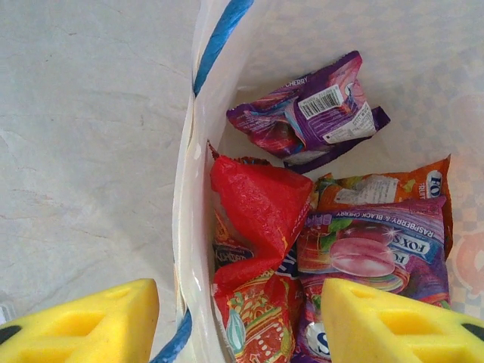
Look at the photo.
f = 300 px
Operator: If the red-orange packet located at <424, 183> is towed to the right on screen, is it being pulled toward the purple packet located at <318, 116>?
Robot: no
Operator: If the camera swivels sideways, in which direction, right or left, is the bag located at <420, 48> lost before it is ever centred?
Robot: left
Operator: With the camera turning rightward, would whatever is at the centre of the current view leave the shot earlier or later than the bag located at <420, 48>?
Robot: earlier
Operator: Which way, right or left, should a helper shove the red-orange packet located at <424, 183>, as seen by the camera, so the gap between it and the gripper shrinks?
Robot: left
